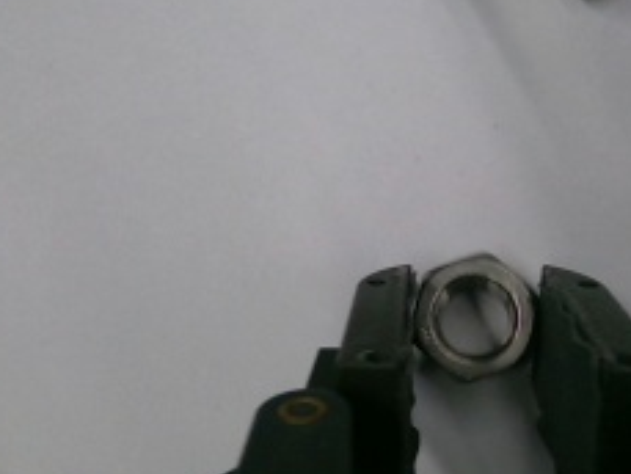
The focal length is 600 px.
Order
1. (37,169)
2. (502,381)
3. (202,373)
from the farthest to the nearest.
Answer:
(37,169)
(202,373)
(502,381)

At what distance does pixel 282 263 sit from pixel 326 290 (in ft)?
0.04

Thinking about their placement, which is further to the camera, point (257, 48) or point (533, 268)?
point (257, 48)

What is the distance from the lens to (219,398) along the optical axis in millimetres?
120

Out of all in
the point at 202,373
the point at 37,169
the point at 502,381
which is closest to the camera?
the point at 502,381

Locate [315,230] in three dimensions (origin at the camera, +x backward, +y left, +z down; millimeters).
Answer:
(-123, -1, -1)

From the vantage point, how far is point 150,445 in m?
0.12

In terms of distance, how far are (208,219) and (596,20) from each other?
9.1cm

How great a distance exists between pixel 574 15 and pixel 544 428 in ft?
0.28

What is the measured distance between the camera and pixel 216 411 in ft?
0.39

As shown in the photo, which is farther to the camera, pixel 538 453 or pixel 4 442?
pixel 4 442

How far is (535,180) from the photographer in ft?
0.37

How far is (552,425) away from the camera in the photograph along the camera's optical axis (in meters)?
0.08

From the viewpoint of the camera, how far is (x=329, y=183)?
0.12m

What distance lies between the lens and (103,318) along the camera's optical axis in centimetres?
13.1

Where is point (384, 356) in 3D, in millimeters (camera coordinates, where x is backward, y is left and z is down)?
(-71, -8, 14)

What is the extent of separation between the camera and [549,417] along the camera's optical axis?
81 millimetres

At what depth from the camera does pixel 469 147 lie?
0.390 feet

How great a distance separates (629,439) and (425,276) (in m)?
0.05

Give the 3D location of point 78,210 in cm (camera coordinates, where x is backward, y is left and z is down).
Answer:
(-14.0, 5.0, -0.5)

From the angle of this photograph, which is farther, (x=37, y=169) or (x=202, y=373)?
(x=37, y=169)

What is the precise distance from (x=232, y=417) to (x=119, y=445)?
0.02m

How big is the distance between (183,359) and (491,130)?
0.08 meters
